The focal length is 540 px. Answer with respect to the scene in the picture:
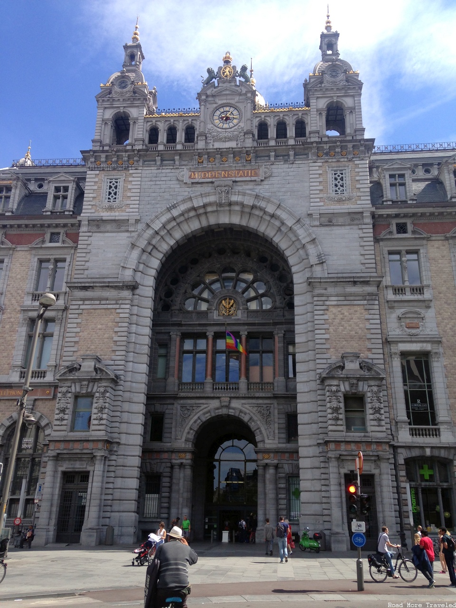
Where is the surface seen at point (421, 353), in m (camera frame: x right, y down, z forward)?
(11.72, 3.01, 32.75)

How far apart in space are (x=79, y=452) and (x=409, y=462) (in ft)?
61.1

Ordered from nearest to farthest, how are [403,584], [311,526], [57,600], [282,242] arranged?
1. [57,600]
2. [403,584]
3. [311,526]
4. [282,242]

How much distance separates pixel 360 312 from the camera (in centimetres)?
3259

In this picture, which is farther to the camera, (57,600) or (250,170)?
(250,170)

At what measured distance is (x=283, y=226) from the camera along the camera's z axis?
1400 inches

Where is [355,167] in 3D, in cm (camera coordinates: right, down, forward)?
(856, -920, 3634)

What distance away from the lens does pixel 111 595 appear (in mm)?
14586

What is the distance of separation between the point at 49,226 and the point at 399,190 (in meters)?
24.5

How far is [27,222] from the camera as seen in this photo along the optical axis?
3784 cm

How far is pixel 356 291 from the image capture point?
33.0 meters

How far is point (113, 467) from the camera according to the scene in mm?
30609

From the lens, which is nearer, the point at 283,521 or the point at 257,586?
the point at 257,586

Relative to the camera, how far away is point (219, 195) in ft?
120

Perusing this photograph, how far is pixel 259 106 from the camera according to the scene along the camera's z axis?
40094 millimetres

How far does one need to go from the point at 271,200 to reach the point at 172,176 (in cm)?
727

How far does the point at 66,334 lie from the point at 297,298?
14.8 meters

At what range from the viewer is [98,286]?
34719 mm

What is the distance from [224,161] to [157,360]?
577 inches

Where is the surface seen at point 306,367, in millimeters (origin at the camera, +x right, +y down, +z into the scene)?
(4717, 3805, 32375)

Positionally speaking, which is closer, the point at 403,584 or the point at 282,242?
the point at 403,584

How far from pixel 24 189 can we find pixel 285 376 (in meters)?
24.4

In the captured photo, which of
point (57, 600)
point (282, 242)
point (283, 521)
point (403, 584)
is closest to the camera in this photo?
point (57, 600)
